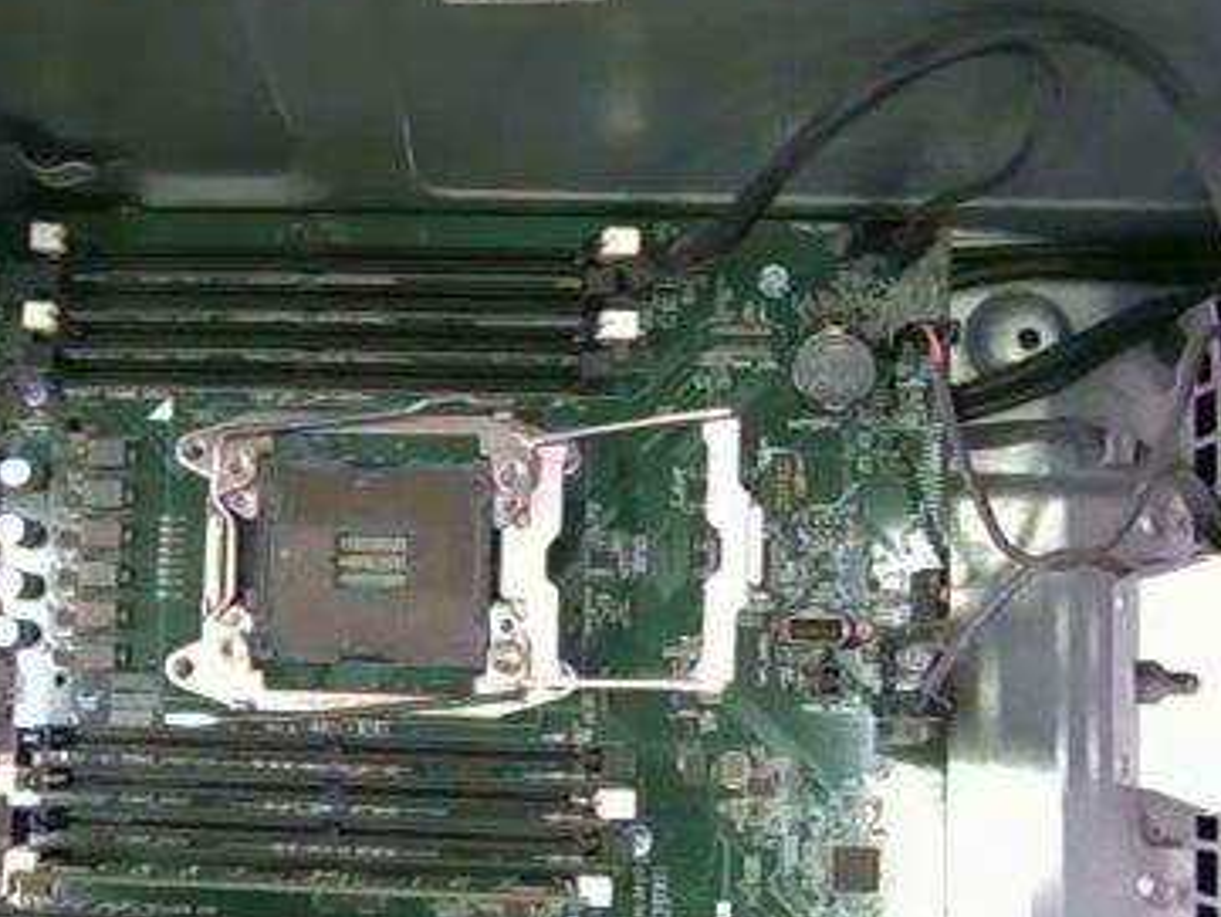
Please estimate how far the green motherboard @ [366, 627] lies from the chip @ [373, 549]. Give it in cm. around 1.9 cm
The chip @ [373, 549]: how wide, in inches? around 2.3 in
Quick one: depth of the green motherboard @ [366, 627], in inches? around 13.0 in
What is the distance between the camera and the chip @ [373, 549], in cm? around 33.2 cm
